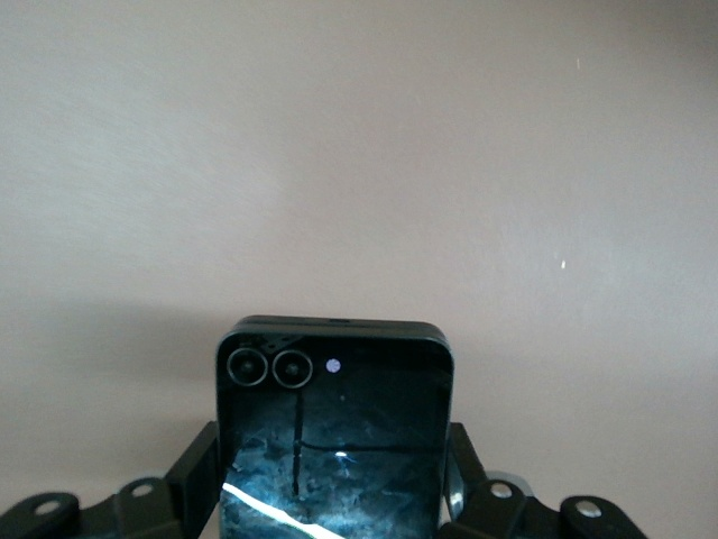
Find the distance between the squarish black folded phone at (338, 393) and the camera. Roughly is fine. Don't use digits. One hundred thirty-six millimetres
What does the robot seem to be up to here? It seems to be gripping or handling a dark, glossy object in front of a plain, pale surface.
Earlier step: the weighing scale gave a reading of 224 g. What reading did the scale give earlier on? The scale gave a reading of 224 g.
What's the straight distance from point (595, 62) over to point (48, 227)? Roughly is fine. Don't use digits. Three hundred thirty-six millimetres
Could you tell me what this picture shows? A shiny black phone-like device with two round camera lenses sits between two black gripper fingers against a plain beige-grey surface.
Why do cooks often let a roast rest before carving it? Resting helps the meat hold on to its juices when it is cut.
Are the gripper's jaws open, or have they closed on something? Closed around an object
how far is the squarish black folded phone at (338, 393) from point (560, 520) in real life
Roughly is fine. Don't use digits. Sixty-eight millimetres
